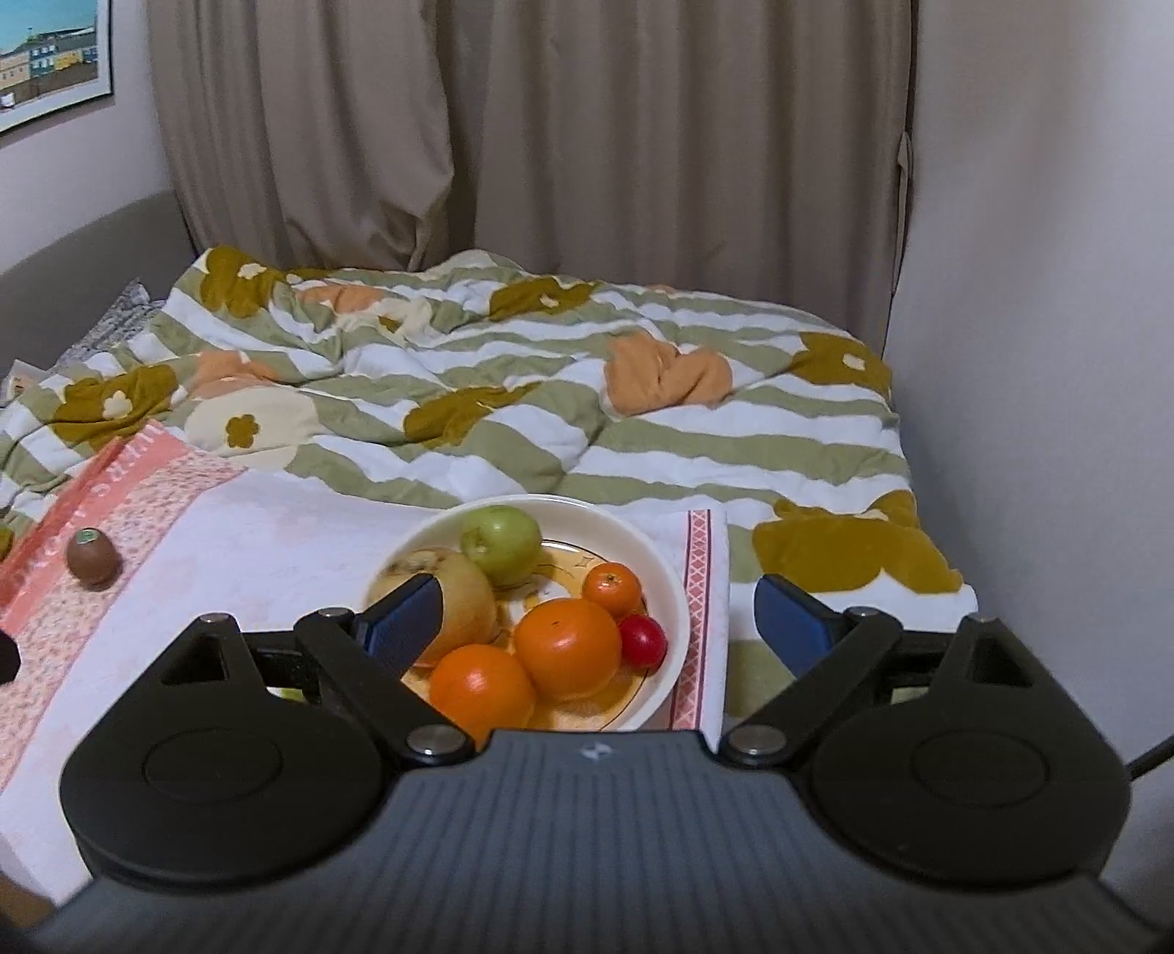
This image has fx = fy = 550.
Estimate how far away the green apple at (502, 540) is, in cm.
34.7
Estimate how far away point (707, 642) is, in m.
0.32
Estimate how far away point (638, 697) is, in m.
0.29
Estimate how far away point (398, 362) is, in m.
0.94
